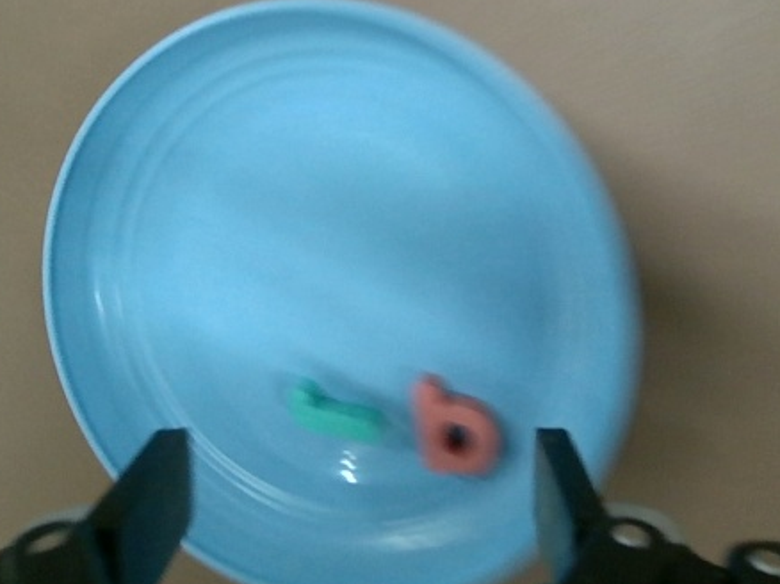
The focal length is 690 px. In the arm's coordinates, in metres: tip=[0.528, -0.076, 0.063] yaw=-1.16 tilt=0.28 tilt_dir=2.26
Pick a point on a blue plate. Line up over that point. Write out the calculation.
Blue plate: pixel (319, 193)
Going straight down, the gripper lands at: (429, 346)
Gap right in the image ~ -0.037 m
Gap up in the image ~ 0.050 m
Image right, in the arm's axes = (cos(yaw), sin(yaw)) = (cos(-1.16), sin(-1.16)) = (0.399, -0.917)
Image up, in the arm's axes = (-sin(yaw), cos(yaw)) = (0.917, 0.399)
Move = gap right * image right + gap up * image up = -0.037 * (0.399, -0.917) + 0.050 * (0.917, 0.399) = (0.031, 0.054) m
New position = tip + move = (0.528, -0.076) + (0.031, 0.054) = (0.559, -0.022) m
Length of the move = sqrt(0.031**2 + 0.054**2) = 0.062 m
Lined up before moving (within 0.02 m)? 0.062 >= 0.02, so no
